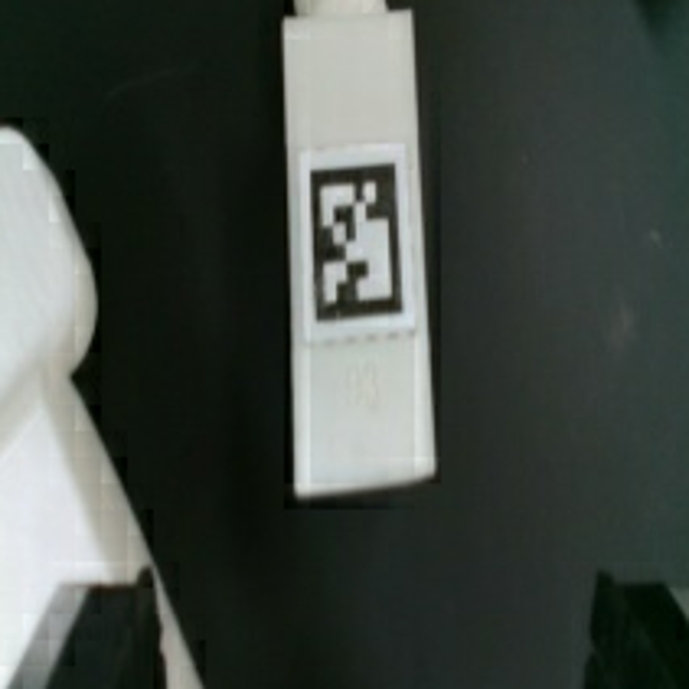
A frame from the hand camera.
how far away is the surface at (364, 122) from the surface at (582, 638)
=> Estimated: 9.7 centimetres.
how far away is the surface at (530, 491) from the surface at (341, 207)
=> Estimated: 7.1 centimetres.
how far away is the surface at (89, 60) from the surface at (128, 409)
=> Estimated: 5.8 centimetres.
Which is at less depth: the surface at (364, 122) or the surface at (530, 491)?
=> the surface at (364, 122)
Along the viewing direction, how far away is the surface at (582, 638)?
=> The surface at (582, 638) sits about 13.9 centimetres away.
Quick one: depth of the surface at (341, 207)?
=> I'd say 11.6 centimetres.
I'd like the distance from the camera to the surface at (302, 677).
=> 13.4 centimetres from the camera.
